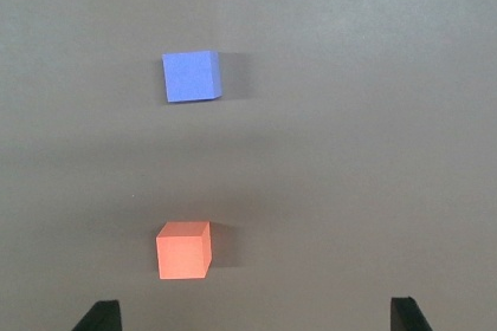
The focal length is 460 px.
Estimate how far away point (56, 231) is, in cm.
67.3
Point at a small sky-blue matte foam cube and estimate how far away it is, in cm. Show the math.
Location: (193, 72)
Edge pixels: (165, 78), (218, 74)
Span in the image = √((218 - 165)² + (78 - 74)²) = 53 px
True span ≈ 6.6 cm
Depth = focal length · true span / span in the image = 460 · 6.6 / 53 = 57.3 cm
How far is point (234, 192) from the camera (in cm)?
65.4
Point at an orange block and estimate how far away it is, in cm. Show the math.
Location: (182, 241)
Edge pixels: (183, 222), (185, 277)
Span in the image = √((185 - 183)² + (277 - 222)²) = 55 px
True span ≈ 7.6 cm
Depth = focal length · true span / span in the image = 460 · 7.6 / 55 = 63.6 cm
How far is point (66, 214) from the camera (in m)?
0.67
